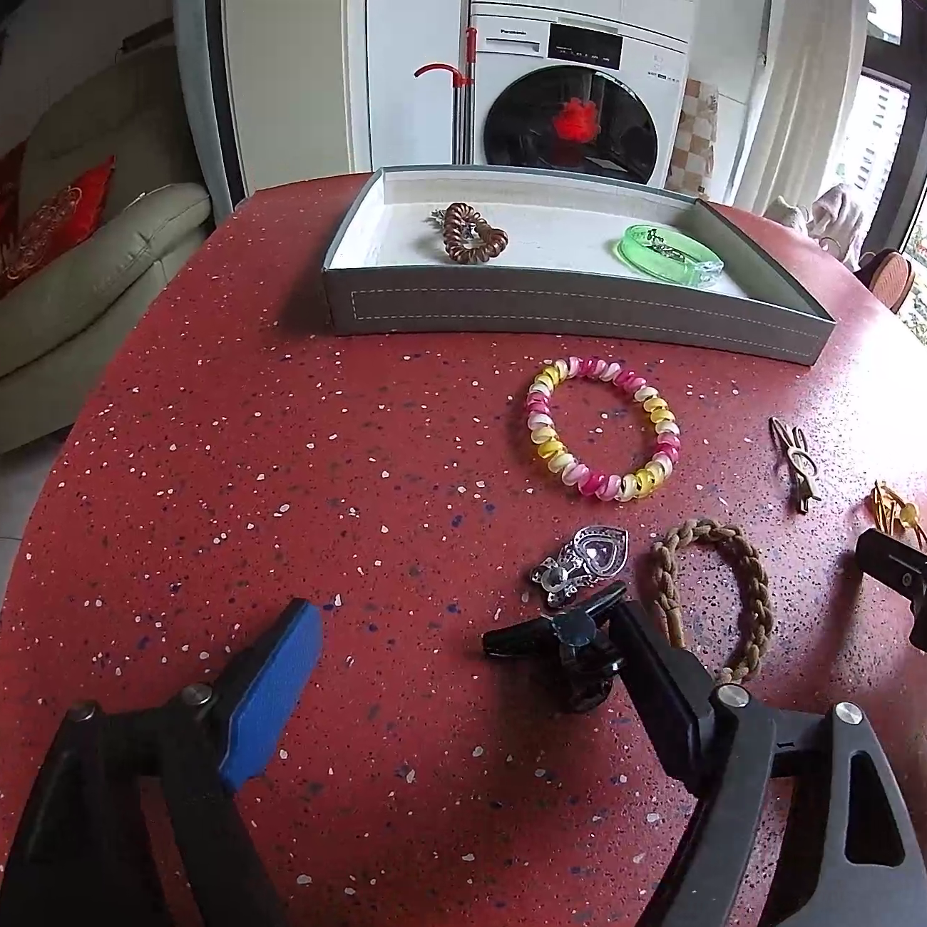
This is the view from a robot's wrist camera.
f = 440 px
true width of the silver heart pendant @ 592,558: 1.5 cm.
far object the silver heart pendant @ 592,558 vs the washing machine: The washing machine.
point-to-point distance the silver heart pendant @ 592,558–the washing machine @ 557,120: 126.3 cm.
